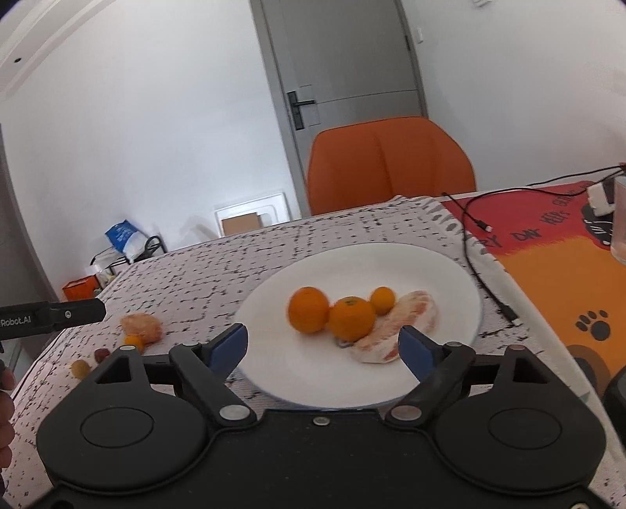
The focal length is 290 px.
* **depth at the round white ceramic plate near (430, 266):** 10.4 inches
* **depth order the orange-and-red printed mat near (556, 274) vs point (479, 235) - farther:** point (479, 235)
* **point (118, 300) or the smaller kumquat near (382, 300) nearer camera:** the smaller kumquat near (382, 300)
* **nearer item, the yellowish small fruit near (80, 368) vs point (439, 161):** the yellowish small fruit near (80, 368)
